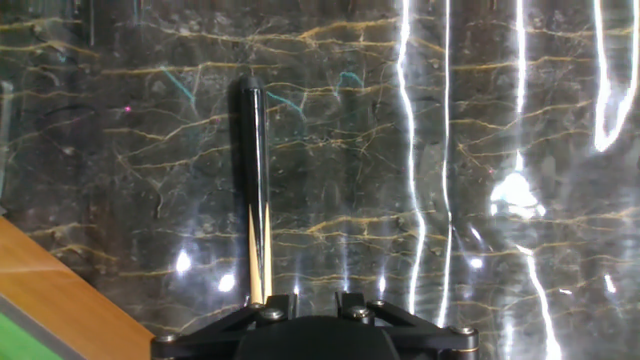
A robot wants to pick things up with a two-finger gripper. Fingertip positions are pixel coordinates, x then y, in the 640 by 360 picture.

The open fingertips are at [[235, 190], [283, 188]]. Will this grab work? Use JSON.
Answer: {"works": true}

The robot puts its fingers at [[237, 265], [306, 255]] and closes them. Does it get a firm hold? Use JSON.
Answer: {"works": false, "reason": "off_balance"}

